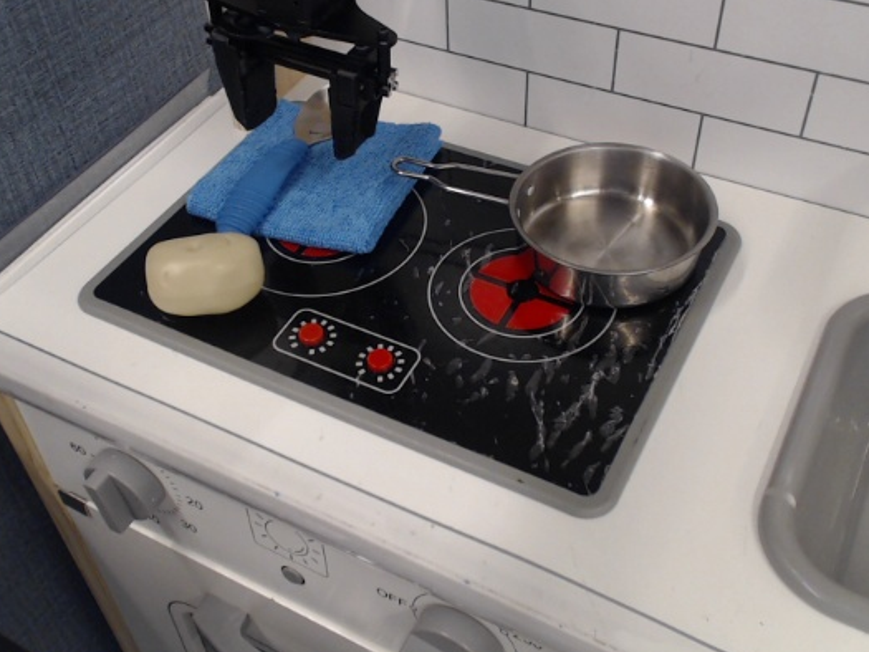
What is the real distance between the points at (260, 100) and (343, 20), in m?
0.075
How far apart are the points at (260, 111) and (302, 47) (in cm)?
5.2
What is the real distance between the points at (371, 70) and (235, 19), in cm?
7.3
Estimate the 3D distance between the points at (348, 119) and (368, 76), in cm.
2.3
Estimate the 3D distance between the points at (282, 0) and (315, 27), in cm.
1.8
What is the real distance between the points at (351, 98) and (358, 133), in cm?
2.1
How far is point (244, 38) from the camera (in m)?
0.478
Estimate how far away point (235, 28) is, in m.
0.476
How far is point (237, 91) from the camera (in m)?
0.491
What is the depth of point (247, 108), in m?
0.500
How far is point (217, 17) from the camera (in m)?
0.482
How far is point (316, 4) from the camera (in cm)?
44.9
